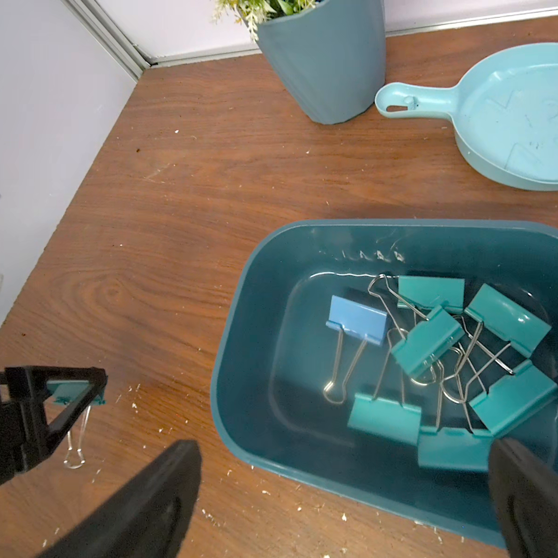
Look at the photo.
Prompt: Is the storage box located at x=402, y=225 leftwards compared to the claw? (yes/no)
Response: no

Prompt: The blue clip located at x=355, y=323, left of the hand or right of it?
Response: right

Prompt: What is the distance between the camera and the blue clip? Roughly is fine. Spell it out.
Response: twenty-six centimetres

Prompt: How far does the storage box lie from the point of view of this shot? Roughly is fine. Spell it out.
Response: twenty-two centimetres

